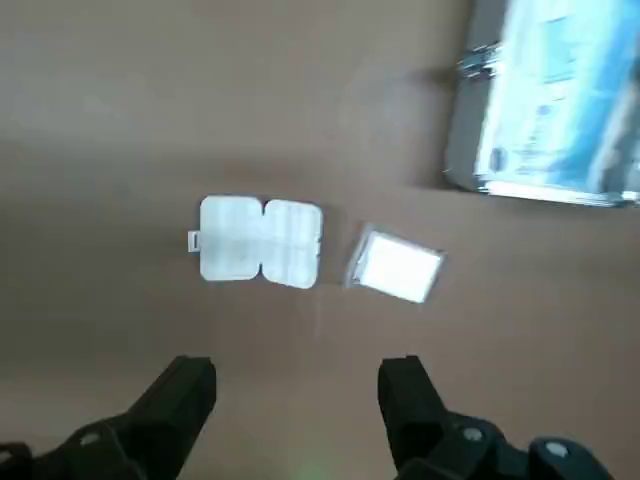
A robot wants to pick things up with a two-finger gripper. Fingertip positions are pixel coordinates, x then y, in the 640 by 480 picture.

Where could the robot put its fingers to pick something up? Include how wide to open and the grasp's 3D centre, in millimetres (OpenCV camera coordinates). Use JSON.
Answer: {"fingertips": [[382, 294], [402, 234]], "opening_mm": 90, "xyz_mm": [94, 29, 529]}

